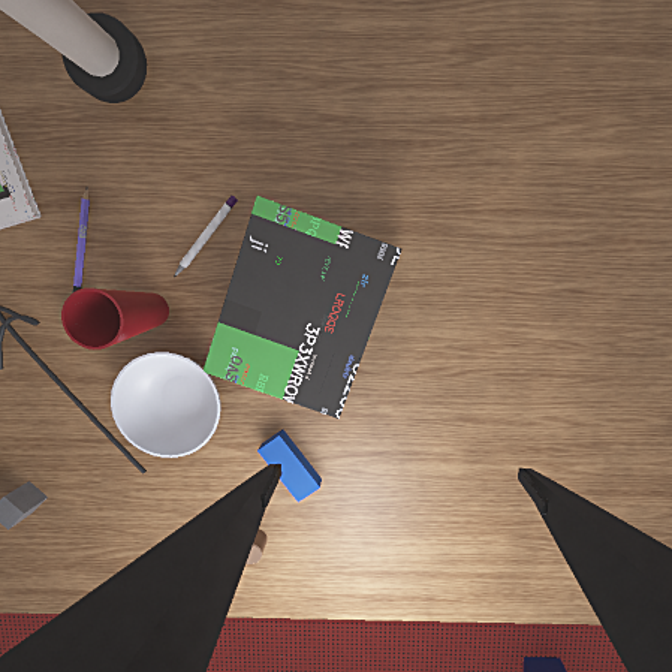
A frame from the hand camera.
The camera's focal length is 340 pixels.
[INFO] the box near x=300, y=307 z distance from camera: 368 mm.
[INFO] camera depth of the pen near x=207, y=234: 438 mm.
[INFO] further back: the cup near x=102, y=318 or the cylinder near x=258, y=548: The cylinder.
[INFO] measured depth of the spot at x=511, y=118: 388 mm.
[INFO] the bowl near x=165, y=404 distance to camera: 490 mm.
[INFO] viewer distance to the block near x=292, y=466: 472 mm.
